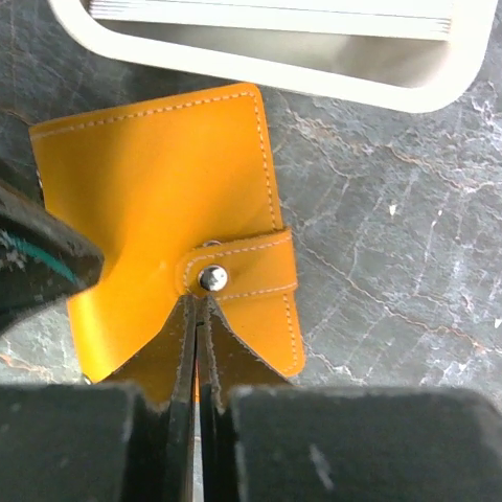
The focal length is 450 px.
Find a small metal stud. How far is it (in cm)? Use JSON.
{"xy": [214, 276], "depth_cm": 15.3}
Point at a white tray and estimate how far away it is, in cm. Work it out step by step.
Pixel: (405, 88)
Endpoints: (106, 56), (483, 56)
Apparent size = 483 - 106 = 377 px
True size: about 8.7 cm
Depth = focal length * true size / apparent size = 450 * 8.7 / 377 = 10.4 cm
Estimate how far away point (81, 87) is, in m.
0.150
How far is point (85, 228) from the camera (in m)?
0.147
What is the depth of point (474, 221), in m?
0.180
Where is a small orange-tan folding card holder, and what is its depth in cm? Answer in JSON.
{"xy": [156, 167], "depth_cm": 14.6}
